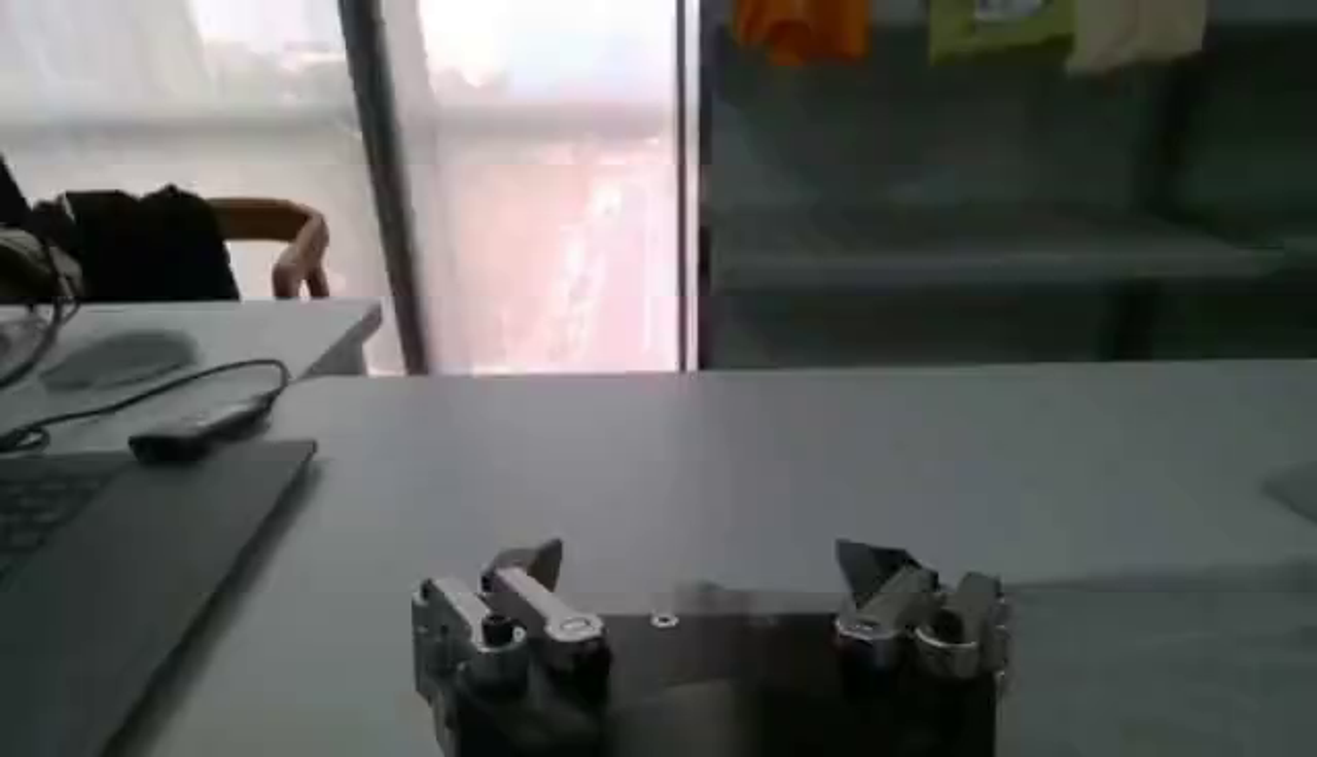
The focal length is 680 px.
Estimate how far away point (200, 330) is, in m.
0.639
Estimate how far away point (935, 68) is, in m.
1.261
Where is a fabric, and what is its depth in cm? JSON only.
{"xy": [145, 243], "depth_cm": 133.9}
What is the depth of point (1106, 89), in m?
1.283
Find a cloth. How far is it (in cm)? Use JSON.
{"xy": [834, 38], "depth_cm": 89.8}
